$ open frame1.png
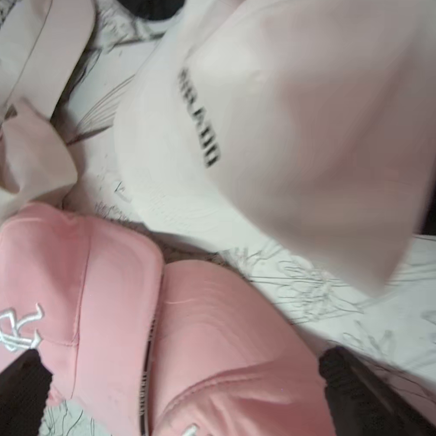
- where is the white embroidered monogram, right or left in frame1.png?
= left
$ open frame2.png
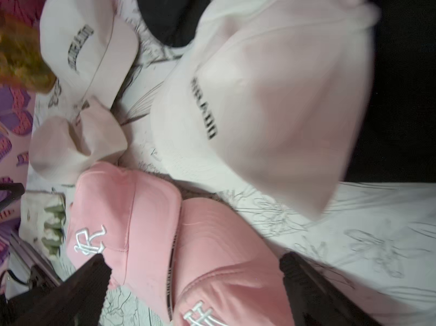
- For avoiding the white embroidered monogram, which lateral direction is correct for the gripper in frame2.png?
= right
